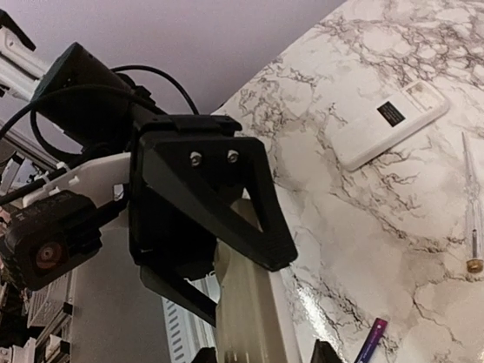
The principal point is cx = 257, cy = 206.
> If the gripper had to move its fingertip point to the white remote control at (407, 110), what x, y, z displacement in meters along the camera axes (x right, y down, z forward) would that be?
[0.151, -0.149, 0.176]
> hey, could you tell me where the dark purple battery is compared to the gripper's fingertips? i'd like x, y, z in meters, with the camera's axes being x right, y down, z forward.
[0.090, 0.044, 0.110]
